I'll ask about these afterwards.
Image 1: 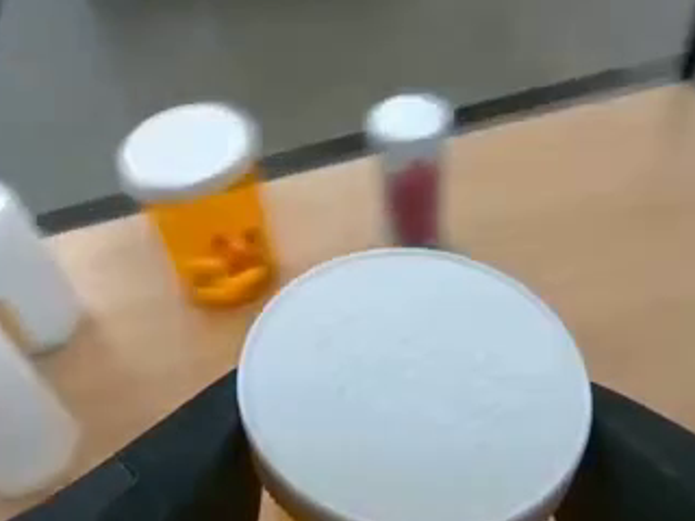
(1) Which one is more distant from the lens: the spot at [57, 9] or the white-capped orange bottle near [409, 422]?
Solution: The spot at [57, 9], it's more distant.
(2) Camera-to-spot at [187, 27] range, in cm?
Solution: Roughly 223.9 cm from the viewpoint.
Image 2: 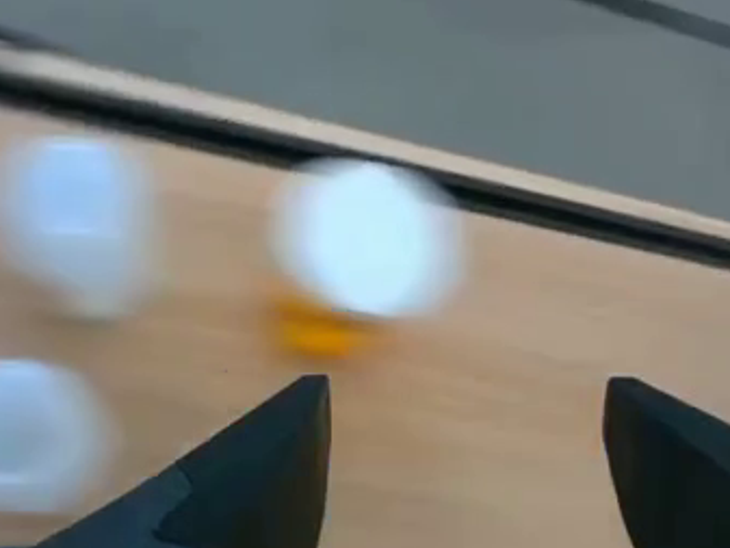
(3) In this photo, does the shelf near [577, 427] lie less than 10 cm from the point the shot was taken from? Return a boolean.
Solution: False
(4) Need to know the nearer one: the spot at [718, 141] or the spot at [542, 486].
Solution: Looks like the spot at [542, 486].
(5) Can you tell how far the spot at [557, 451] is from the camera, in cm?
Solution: It's roughly 25.4 cm from the lens.
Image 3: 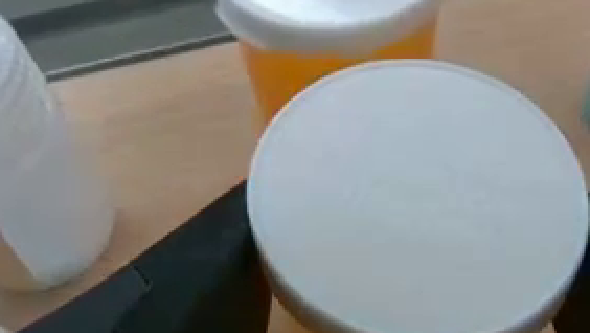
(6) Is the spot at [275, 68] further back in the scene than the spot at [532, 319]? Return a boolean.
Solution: True
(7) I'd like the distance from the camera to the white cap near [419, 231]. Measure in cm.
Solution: Close to 8.7 cm.
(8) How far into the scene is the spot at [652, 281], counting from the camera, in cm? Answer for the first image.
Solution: I'd estimate 25.9 cm.
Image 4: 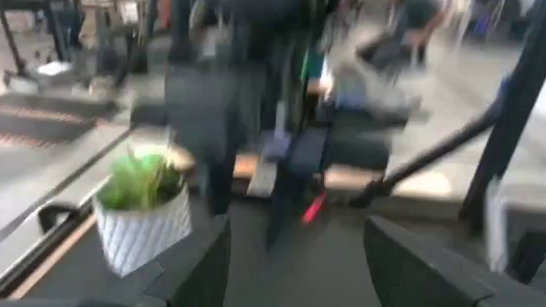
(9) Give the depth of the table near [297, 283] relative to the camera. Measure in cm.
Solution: Around 51.2 cm.
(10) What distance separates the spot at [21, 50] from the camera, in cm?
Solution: 402.0 cm, roughly.
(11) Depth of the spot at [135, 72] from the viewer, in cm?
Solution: Roughly 419.8 cm.
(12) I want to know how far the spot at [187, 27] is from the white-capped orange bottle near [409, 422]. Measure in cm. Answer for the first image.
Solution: About 234.1 cm apart.
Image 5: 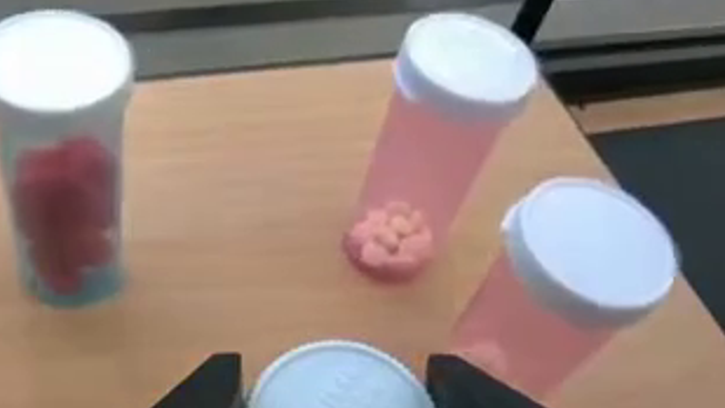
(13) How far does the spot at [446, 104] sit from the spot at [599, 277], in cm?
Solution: Approximately 4.4 cm.
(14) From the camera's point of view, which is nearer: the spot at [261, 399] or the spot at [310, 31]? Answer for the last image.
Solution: Looks like the spot at [261, 399].
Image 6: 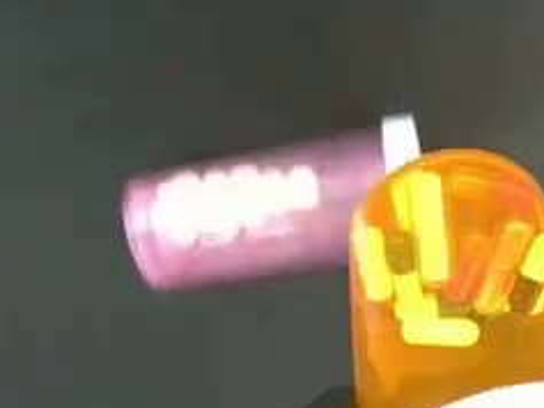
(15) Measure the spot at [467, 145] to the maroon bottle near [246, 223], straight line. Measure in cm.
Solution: roughly 5.3 cm
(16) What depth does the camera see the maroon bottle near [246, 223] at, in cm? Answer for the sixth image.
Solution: Close to 16.3 cm.
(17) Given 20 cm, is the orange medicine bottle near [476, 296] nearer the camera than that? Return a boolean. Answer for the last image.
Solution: True
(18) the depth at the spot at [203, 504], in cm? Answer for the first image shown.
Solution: The depth is 7.4 cm.
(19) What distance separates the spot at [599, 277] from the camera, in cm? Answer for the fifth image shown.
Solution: Close to 12.2 cm.
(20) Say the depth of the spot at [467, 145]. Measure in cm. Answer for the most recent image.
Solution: 17.0 cm or so.
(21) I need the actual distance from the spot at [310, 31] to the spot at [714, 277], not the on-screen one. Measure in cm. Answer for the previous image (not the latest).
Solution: Somewhere around 146.7 cm.
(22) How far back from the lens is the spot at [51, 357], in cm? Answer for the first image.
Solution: The spot at [51, 357] sits about 26.4 cm away.
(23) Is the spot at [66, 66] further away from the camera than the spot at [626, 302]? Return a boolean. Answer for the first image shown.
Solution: True
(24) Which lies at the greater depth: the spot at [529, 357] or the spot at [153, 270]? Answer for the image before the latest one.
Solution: The spot at [153, 270].
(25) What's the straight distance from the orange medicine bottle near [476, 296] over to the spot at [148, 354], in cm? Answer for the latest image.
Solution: They're about 12.7 cm apart.
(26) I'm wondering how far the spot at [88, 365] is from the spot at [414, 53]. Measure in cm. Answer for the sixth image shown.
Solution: About 11.8 cm.
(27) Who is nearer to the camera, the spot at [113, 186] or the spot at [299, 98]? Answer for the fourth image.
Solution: The spot at [299, 98] is in front.
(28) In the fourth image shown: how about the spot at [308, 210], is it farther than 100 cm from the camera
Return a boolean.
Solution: False
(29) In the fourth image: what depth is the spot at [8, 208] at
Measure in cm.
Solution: Depth: 189.0 cm.
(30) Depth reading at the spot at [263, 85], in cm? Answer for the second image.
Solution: It's about 130.4 cm away.
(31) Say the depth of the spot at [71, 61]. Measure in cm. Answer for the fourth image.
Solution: About 390.4 cm from the camera.
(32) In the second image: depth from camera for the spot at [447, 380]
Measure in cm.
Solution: It's about 25.2 cm away.
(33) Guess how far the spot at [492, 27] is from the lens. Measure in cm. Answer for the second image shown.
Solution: Close to 149.6 cm.
